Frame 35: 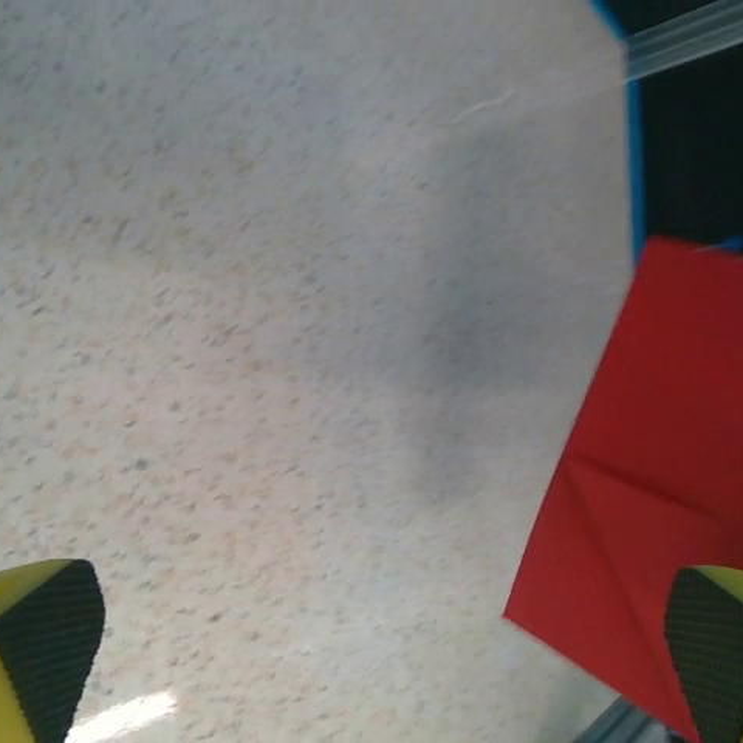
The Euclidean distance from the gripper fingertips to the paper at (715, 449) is 19.2 centimetres.
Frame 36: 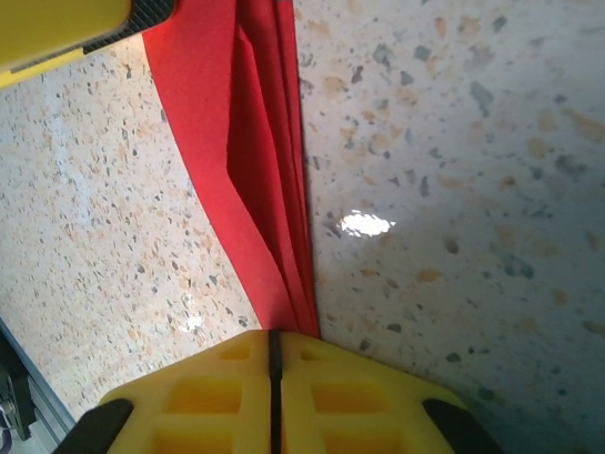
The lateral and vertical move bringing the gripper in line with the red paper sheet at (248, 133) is 0.6 centimetres left and 4.6 centimetres up.
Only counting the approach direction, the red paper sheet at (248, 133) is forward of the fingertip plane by 1.0 centimetres.
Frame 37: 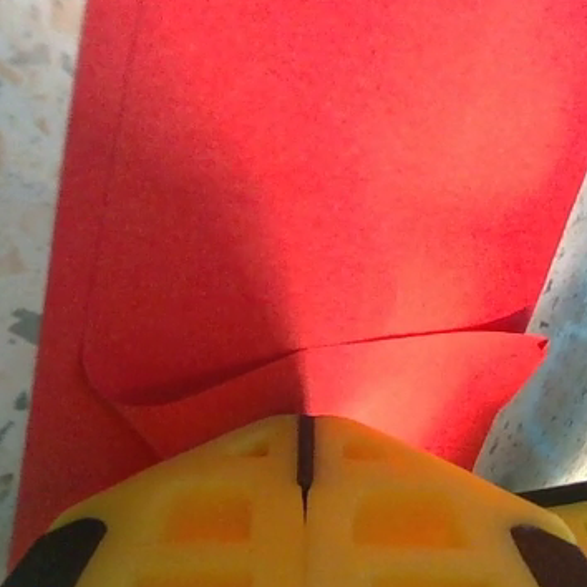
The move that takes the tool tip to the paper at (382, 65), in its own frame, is 0.9 centimetres right, 5.3 centimetres up and 1.2 centimetres forward.
